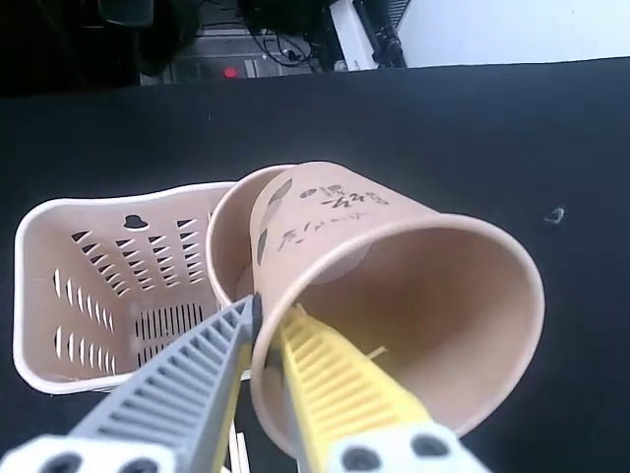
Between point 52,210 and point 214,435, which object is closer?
point 214,435

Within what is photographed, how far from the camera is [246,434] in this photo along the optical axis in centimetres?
31.1

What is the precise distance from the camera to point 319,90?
1.608 feet

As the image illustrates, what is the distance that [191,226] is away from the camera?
0.915ft

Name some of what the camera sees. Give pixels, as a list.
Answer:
- pale slotted basket (99, 286)
- paper cup (413, 286)

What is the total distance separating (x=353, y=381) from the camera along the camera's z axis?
94mm

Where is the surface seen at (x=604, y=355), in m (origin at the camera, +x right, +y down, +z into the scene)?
(0.266, 0.110, 0.395)

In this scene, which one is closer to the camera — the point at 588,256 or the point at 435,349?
the point at 435,349

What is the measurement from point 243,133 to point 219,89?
0.194 ft

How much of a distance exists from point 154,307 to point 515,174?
39.3cm

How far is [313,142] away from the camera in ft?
1.516

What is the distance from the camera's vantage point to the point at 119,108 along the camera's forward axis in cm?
43.8

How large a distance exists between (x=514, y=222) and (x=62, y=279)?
0.412 m

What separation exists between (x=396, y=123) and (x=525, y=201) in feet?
0.522

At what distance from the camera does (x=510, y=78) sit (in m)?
0.545

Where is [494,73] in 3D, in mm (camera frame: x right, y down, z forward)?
(231, -190, 544)

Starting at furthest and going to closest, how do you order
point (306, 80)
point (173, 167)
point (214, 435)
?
point (306, 80) > point (173, 167) > point (214, 435)

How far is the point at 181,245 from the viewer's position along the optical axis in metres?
0.296
